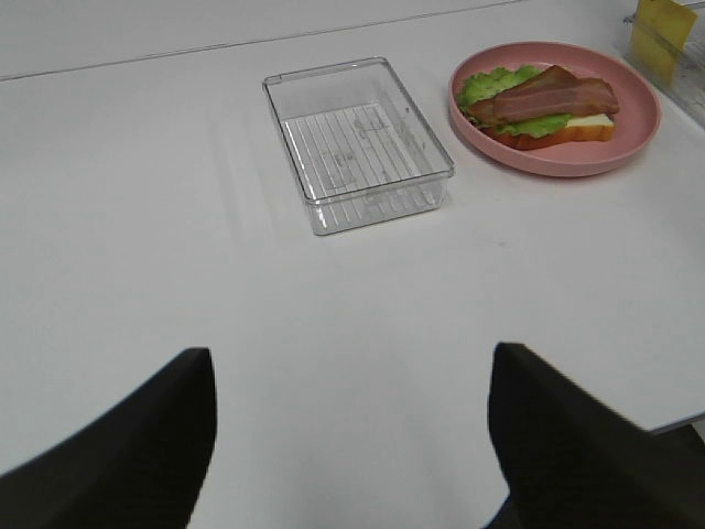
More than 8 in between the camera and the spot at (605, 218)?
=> Yes
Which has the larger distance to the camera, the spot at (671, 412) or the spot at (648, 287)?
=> spot at (648, 287)
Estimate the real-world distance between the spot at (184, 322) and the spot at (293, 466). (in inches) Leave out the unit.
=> 5.6
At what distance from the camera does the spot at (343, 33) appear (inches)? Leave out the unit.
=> 27.8
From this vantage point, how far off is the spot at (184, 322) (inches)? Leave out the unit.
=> 16.6
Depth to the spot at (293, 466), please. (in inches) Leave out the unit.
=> 13.8
